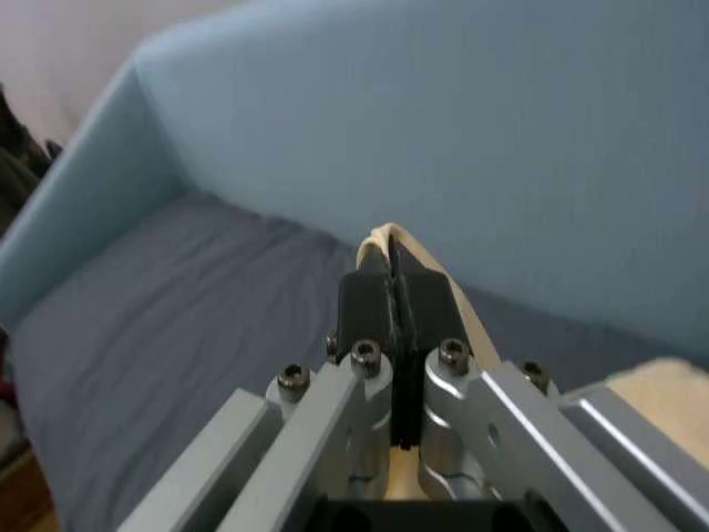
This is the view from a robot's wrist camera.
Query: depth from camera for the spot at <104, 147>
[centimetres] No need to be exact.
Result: ~118 cm.
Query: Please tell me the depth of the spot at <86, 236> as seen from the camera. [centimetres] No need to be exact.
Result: ~119 cm.
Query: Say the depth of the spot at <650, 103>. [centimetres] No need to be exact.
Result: ~36 cm.
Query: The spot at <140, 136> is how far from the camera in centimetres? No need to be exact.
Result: ~123 cm.
